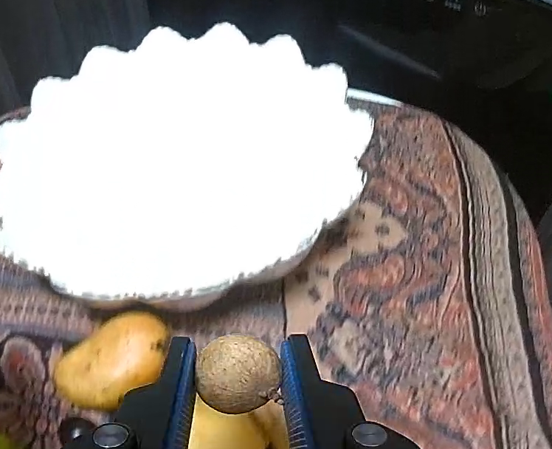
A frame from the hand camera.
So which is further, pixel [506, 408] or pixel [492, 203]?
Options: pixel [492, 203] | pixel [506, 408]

pixel [492, 203]

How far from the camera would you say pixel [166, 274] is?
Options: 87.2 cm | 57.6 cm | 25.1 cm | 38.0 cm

25.1 cm

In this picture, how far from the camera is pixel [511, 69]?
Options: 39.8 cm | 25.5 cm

39.8 cm

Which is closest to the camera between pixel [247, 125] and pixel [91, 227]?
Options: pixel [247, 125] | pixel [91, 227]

pixel [91, 227]

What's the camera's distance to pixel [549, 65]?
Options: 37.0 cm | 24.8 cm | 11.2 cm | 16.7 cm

37.0 cm

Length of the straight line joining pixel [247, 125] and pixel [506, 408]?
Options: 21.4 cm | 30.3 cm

30.3 cm

